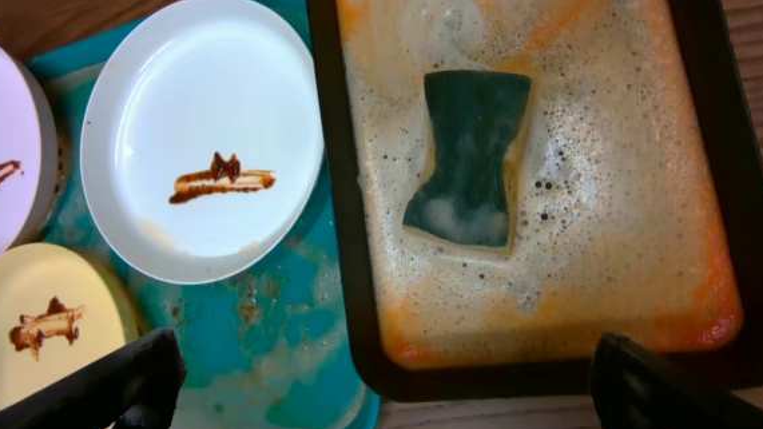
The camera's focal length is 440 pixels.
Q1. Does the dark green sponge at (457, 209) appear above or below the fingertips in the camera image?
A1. Above

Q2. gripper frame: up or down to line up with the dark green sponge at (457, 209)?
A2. down

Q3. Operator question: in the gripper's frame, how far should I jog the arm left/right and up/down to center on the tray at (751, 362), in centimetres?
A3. right by 15.0, down by 6.4

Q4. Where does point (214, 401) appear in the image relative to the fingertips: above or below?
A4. Below

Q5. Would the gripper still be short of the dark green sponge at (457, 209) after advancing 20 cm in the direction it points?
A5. No

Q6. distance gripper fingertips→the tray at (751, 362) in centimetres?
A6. 17.3

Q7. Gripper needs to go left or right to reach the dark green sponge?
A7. right

